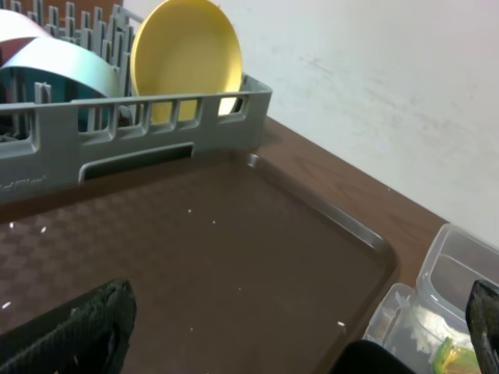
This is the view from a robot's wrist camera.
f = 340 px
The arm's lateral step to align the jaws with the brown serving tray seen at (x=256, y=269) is 0.042 meters left.
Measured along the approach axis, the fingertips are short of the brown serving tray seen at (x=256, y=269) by 0.203 meters.
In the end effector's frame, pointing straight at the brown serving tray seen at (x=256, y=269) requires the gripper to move down.
